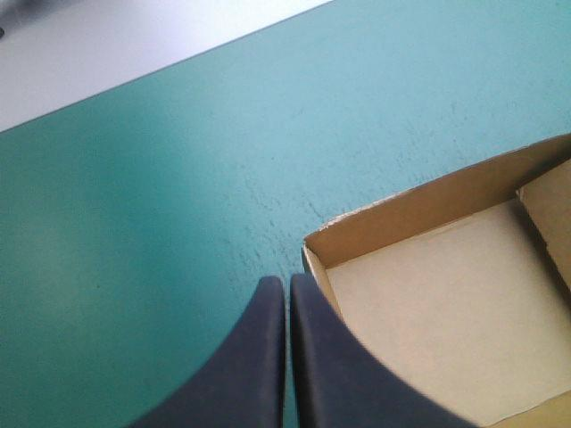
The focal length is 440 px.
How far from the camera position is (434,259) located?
1.431 feet

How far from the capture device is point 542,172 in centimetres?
39.8

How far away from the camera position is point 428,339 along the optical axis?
0.410 meters

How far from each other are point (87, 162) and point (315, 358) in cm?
51.0

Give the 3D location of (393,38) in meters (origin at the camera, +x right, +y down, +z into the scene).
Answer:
(0.140, -0.192, 0.556)

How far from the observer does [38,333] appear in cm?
45.1

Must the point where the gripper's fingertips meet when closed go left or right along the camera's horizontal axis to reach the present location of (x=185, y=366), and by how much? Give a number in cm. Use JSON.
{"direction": "left", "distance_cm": 9.4}

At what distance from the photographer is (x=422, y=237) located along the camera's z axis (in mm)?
446

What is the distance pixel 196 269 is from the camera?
463mm

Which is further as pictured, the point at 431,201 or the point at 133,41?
the point at 133,41

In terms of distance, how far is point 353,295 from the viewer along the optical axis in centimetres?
43.0

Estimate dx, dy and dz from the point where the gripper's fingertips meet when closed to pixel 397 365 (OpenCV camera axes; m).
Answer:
(0.103, 0.126, 0.284)

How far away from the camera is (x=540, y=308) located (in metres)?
0.412

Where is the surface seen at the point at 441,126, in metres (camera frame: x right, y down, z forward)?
(0.180, -0.075, 0.503)

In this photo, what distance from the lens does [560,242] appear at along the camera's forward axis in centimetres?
39.4

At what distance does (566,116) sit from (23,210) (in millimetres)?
618

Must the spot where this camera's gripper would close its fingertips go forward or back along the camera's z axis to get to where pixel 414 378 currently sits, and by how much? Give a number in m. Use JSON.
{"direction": "forward", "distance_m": 0.279}

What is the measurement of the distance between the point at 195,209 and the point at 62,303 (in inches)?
6.54

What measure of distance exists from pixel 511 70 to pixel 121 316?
1.685 ft

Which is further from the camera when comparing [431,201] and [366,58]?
[366,58]

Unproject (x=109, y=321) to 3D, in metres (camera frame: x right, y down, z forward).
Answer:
(-0.175, 0.131, 0.449)

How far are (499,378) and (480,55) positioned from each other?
0.361m

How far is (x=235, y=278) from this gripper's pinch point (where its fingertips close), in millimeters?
344

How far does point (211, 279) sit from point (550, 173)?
0.329 meters
